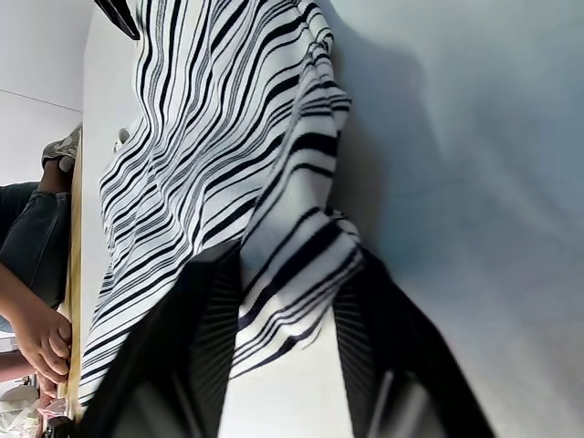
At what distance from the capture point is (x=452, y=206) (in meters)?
0.082

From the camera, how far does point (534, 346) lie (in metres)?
0.070

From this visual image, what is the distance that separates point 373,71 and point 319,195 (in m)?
0.060

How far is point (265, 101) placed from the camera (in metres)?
0.138

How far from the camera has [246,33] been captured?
5.80 inches

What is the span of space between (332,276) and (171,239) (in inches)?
6.07

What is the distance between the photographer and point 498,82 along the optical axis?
78 millimetres

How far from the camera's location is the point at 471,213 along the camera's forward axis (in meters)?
0.079

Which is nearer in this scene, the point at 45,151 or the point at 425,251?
the point at 425,251

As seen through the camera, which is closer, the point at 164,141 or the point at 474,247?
the point at 474,247

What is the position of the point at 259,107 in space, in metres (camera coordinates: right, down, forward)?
(-0.017, -0.065, 0.142)

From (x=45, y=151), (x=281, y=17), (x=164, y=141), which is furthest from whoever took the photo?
(x=45, y=151)

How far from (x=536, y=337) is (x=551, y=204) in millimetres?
33

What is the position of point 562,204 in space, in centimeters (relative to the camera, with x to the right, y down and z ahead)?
(6.6, -0.7, 6.8)

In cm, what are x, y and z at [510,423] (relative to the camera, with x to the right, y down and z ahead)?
(5.7, 4.9, 7.1)

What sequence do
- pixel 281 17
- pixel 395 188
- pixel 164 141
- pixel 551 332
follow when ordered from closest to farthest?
pixel 551 332, pixel 395 188, pixel 281 17, pixel 164 141

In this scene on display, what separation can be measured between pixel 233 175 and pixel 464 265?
0.113 meters

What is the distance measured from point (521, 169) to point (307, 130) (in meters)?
0.059

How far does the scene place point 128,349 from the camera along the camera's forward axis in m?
0.058

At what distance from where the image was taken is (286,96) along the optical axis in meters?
0.127

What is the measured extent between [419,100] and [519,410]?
0.305 feet

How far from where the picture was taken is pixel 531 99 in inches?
2.85
